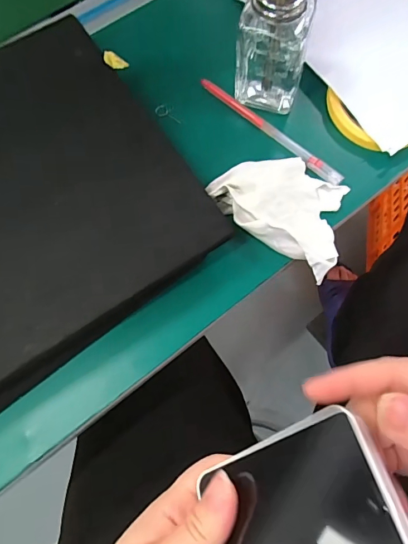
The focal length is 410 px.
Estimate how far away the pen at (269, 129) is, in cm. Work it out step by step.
Opposite edges: (200, 81), (340, 183)
Real size across the line of sight ≈ 15.2 cm
Size in pixels = √((340 - 200)² + (183 - 81)²) = 173 px
Depth = focal length × real size / size in pixels = 410 × 15.2 / 173 = 36.0 cm
